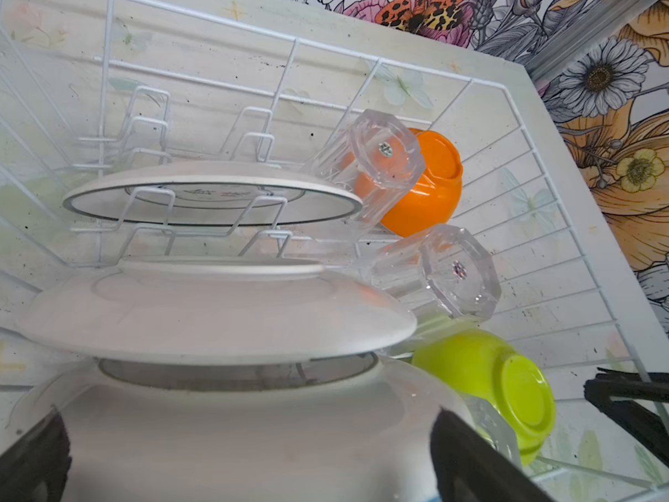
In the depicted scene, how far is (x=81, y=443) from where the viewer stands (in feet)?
0.323

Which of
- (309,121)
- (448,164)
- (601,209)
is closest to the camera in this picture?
(448,164)

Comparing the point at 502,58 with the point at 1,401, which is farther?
the point at 502,58

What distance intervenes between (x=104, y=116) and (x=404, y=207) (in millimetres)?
286

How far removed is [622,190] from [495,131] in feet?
0.867

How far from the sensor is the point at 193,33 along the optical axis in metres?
0.384

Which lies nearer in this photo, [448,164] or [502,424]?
[502,424]

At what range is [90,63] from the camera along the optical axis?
30.3cm

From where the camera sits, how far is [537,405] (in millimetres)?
323

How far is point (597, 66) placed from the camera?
0.757 m

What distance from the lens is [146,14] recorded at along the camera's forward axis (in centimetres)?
35.8

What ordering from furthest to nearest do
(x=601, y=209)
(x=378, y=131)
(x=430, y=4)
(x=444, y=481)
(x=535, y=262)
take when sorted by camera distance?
(x=601, y=209) > (x=430, y=4) > (x=535, y=262) > (x=378, y=131) > (x=444, y=481)

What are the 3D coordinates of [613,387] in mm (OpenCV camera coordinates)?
(200, 93, 339)

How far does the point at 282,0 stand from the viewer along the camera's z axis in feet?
1.600

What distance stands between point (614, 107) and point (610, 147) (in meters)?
0.063

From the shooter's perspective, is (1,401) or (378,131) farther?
(378,131)

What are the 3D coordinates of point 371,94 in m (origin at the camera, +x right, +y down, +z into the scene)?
(0.044, -0.196, 0.507)

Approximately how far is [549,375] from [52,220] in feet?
1.693

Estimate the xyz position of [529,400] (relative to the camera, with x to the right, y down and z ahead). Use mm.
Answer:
(136, 101, 320)

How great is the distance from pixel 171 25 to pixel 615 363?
0.643 meters

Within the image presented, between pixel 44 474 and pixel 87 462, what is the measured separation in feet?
0.081

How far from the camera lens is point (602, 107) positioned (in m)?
0.755

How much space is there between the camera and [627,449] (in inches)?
19.48
